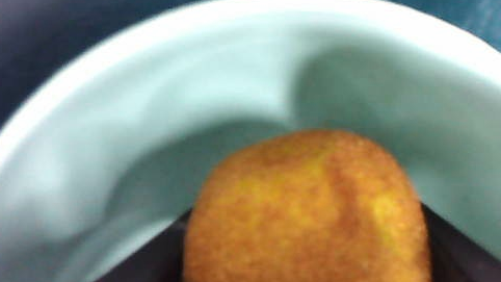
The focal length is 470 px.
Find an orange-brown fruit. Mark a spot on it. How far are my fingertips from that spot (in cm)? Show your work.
Where the fingertips would meet: at (313, 217), depth ≈ 12.3 cm
Orange-brown fruit: at (307, 254), depth ≈ 8.7 cm
Forward = object depth − fingertip depth = 8.7 − 12.3 = -3.6 cm
Right of the fingertips ≈ -0.1 cm
Down from the fingertips ≈ -0.2 cm
Straight-line distance = √(forward² + right² + down²) = √((-3.6)² + (-0.1)² + (-0.2)²) = 3.6 cm
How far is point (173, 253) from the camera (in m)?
0.096
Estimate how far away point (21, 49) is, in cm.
12.9
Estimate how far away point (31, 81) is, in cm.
13.1
